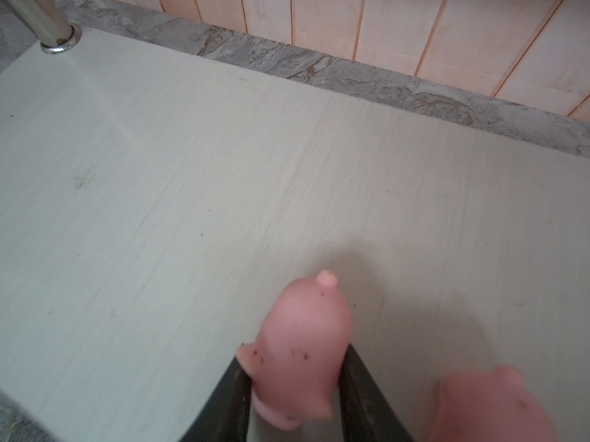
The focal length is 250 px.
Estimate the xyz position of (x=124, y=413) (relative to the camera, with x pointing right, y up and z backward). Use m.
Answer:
(-0.069, -0.073, -0.102)

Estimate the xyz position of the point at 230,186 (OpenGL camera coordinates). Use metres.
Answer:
(-0.036, 0.018, -0.139)

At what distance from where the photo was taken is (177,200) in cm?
13.9

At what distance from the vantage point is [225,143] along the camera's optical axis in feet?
0.50

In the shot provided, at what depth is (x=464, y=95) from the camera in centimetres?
23.7

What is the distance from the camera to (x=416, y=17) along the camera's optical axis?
0.23 meters

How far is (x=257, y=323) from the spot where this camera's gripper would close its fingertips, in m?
0.03

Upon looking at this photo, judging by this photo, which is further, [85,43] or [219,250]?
[85,43]

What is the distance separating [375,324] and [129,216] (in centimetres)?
13.7

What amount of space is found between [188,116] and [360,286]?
0.14m

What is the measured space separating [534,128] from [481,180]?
154 millimetres

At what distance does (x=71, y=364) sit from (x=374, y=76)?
309mm

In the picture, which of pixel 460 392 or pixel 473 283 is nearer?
pixel 460 392

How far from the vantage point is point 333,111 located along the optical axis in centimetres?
15.4

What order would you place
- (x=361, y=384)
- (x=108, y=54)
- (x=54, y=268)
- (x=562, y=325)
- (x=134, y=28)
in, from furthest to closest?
(x=134, y=28), (x=108, y=54), (x=54, y=268), (x=562, y=325), (x=361, y=384)

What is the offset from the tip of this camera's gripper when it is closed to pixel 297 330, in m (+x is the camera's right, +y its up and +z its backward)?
(-0.001, 0.018, 0.018)

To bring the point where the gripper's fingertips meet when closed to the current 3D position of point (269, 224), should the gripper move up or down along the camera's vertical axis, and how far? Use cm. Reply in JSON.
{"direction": "up", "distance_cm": 4.8}

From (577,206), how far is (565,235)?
1.8 cm

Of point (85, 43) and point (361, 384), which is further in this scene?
point (85, 43)

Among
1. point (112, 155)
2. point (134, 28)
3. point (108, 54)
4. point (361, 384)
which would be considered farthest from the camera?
point (134, 28)

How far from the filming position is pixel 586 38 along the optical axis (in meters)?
0.19

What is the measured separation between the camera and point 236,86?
0.560 ft

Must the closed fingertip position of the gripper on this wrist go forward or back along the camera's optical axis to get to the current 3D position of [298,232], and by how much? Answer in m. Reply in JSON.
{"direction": "forward", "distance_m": 0.029}

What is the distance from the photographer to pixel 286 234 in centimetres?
12.5

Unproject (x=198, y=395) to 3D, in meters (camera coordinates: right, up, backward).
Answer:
(-0.039, -0.067, -0.103)

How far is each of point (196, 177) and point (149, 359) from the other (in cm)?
8.7

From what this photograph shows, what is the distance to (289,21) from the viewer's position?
293mm
